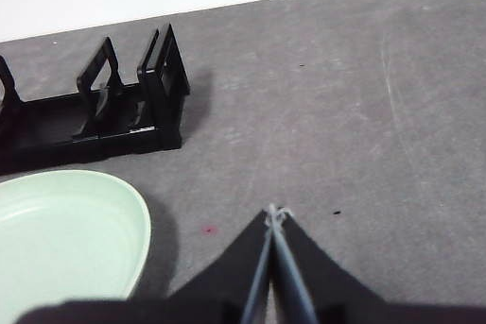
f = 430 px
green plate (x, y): x=47, y=242
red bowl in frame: false
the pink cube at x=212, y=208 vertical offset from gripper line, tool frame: pink cube not found
